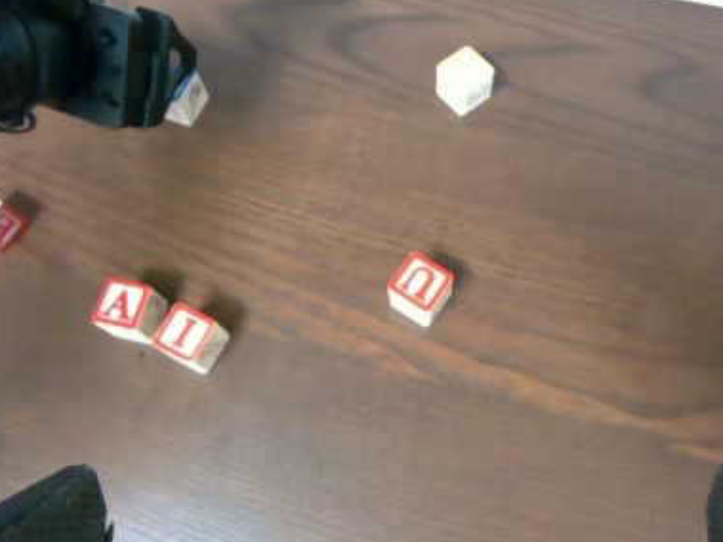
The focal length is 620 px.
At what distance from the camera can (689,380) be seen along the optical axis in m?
0.369

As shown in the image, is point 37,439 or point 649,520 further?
point 37,439

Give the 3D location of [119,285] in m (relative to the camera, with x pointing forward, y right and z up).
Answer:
(0.399, -0.152, -0.009)

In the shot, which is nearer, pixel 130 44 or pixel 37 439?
pixel 130 44

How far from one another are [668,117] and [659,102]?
0.015 metres

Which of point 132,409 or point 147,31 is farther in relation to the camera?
point 132,409

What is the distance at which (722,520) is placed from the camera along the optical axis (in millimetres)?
85

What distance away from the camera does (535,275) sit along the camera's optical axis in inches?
15.98

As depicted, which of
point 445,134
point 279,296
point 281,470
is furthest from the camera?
point 445,134

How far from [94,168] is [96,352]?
0.467 ft

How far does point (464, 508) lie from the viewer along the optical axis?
1.166 feet

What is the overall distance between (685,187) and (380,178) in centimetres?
21.4

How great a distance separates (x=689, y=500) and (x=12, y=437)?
41.6 centimetres

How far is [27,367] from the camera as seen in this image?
0.417 metres

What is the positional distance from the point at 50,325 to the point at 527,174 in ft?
1.127

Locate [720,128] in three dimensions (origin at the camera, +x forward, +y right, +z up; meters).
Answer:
(0.434, 0.260, 0.103)

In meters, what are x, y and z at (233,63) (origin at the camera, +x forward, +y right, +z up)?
(0.498, -0.100, 0.163)

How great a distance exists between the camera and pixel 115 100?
358 millimetres

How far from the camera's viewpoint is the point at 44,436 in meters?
0.399

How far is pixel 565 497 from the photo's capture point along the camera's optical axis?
352 mm

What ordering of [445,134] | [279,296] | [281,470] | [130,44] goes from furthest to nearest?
[445,134] > [279,296] > [281,470] > [130,44]

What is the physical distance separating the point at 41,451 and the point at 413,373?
0.782 feet

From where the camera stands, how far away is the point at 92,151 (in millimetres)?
478
